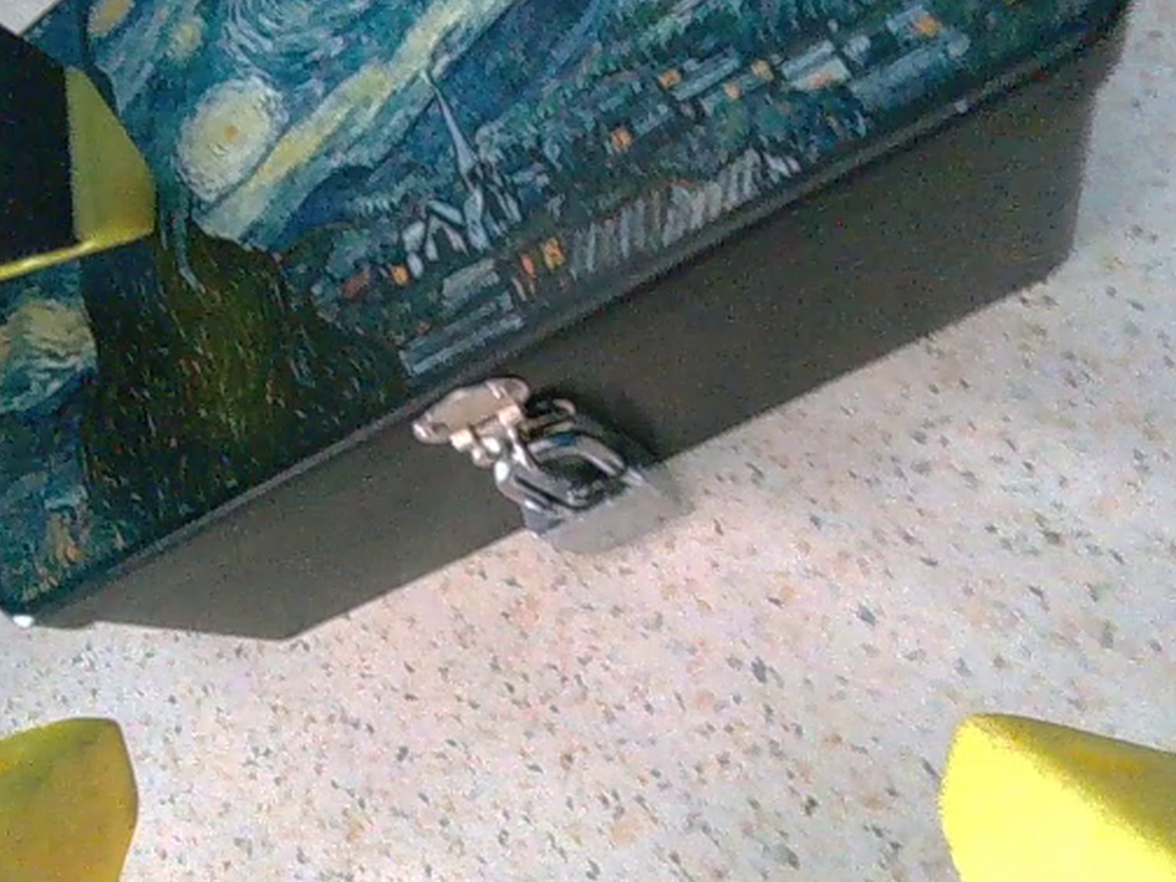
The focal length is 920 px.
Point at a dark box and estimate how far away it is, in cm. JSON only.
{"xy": [670, 141], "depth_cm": 15.5}
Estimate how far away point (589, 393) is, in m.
0.180
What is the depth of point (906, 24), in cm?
14.2
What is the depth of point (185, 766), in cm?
27.2
